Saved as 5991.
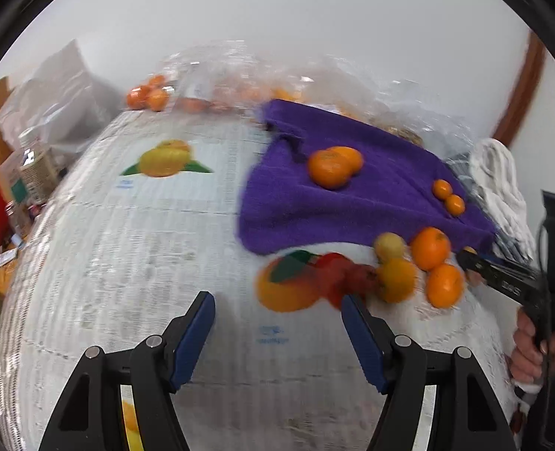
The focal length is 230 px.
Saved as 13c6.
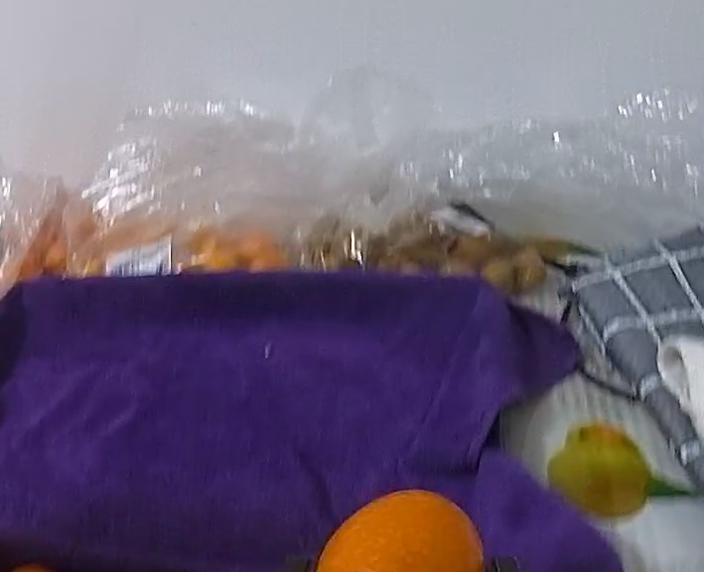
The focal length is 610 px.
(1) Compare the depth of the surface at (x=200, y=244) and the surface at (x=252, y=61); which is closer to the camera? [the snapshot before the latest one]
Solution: surface at (x=200, y=244)
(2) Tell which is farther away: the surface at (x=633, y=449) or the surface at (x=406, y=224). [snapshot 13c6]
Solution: surface at (x=406, y=224)
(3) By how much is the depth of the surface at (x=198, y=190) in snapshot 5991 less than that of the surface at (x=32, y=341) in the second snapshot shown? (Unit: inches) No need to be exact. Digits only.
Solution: 8
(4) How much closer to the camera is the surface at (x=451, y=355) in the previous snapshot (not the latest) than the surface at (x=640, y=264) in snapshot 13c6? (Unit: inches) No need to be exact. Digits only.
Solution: 11
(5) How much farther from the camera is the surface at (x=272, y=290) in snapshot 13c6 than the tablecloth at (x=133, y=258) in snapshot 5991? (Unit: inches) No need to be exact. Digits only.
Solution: 9
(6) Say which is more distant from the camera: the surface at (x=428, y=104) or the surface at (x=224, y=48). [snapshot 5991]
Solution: surface at (x=428, y=104)
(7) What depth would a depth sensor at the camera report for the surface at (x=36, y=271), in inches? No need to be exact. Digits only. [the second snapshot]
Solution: 17
